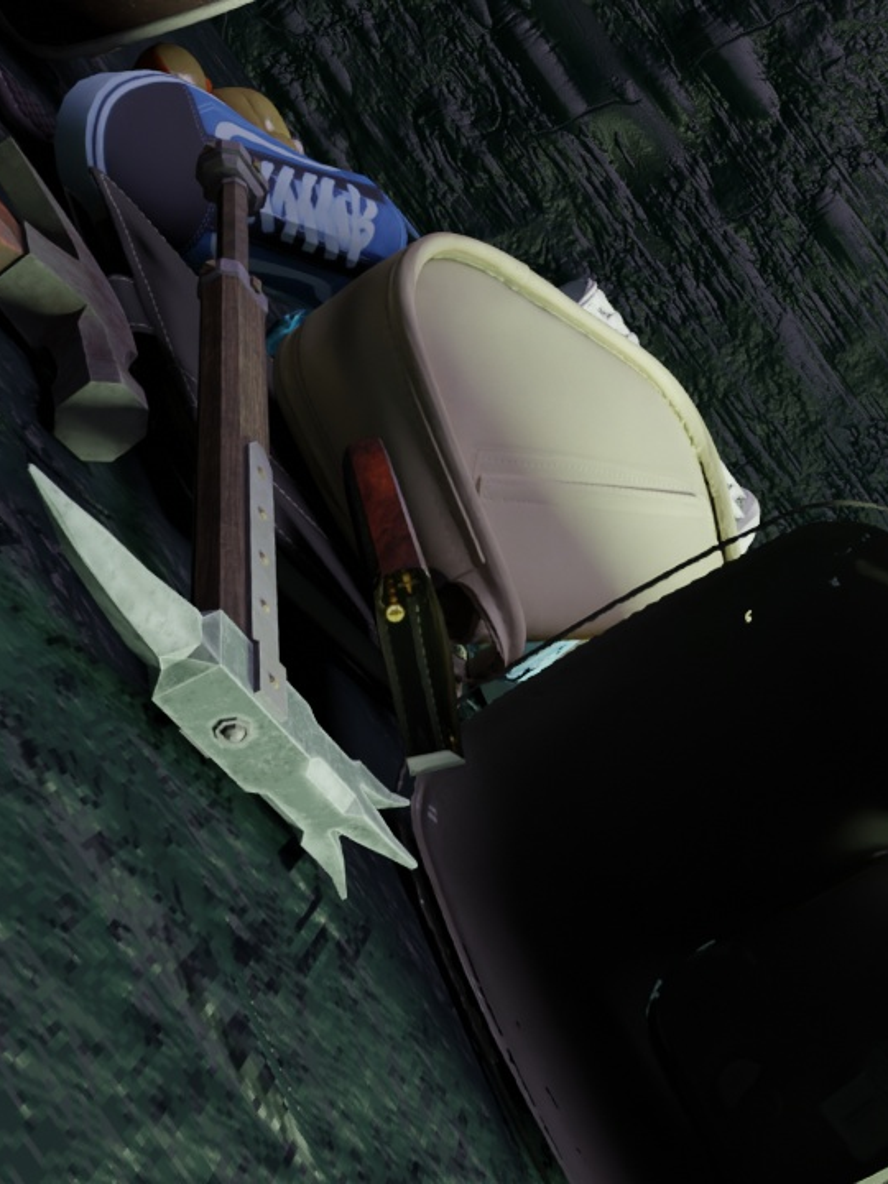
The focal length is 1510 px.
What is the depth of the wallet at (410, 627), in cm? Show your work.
Edge pixels: (367, 441), (446, 765)
True size ≈ 11.0 cm
Size in pixels = sqrt((446 - 367)^2 + (765 - 441)^2) = 333 px
Distance = focal length * true size / size in pixels = 1510 * 11.0 / 333 = 49.9 cm
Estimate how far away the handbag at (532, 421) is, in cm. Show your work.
Edge pixels: (391, 258), (607, 604)
True size ≈ 18.2 cm
Size in pixels = sqrt((607 - 391)^2 + (604 - 258)^2) = 408 px
Distance = focal length * true size / size in pixels = 1510 * 18.2 / 408 = 67.4 cm
